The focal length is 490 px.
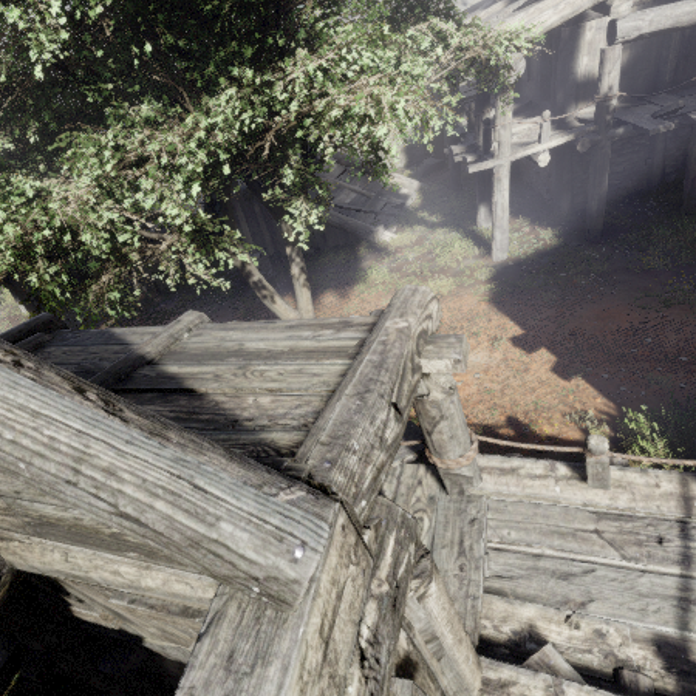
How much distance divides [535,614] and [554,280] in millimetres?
10149

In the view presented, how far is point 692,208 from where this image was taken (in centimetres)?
1382

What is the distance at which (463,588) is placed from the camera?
470 centimetres

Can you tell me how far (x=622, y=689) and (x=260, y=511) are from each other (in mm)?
3917

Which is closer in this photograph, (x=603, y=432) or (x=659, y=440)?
(x=659, y=440)

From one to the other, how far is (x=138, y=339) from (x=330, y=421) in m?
3.06

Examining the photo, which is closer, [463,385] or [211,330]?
[211,330]

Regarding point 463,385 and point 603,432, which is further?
point 463,385

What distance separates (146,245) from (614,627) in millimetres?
8152

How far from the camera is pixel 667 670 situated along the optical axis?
13.4ft

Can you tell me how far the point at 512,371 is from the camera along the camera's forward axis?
35.1 feet

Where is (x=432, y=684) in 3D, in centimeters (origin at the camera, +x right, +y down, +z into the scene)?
(49, 203, 299)

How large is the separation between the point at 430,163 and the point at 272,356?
21722mm

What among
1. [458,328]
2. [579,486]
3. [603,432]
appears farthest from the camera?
[458,328]

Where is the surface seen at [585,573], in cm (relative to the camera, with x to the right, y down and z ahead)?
(217, 209, 477)

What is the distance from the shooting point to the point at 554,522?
16.9ft

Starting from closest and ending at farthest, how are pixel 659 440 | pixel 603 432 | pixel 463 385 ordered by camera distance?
pixel 659 440 → pixel 603 432 → pixel 463 385

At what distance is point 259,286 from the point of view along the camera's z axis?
11.3m

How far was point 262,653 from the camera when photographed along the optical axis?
1.60 metres

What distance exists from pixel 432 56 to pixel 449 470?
29.5ft

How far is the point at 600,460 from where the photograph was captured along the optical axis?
4929 millimetres

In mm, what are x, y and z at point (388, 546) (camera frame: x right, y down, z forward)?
(176, 906, 2259)

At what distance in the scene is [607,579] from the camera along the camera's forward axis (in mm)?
4694
